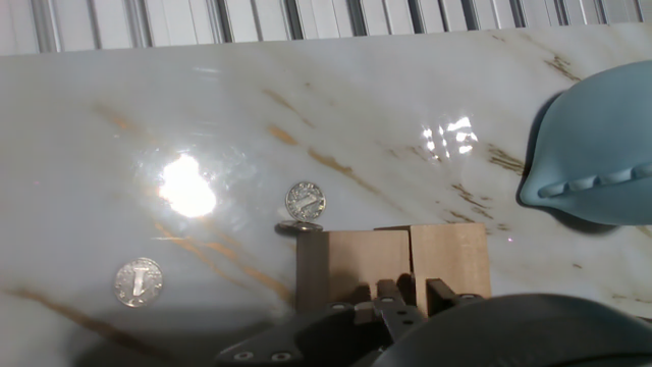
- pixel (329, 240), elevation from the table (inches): 2
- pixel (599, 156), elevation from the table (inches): 2
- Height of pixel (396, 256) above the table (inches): 2
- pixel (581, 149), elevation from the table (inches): 2
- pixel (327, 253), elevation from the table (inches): 2
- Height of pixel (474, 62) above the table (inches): 0
